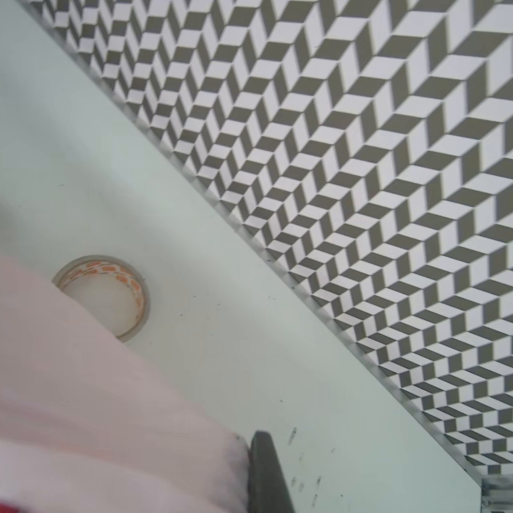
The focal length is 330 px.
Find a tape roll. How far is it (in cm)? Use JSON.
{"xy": [102, 294], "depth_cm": 33.4}
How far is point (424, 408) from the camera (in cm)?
45.8
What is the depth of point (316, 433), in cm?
38.3
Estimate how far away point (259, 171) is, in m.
0.41
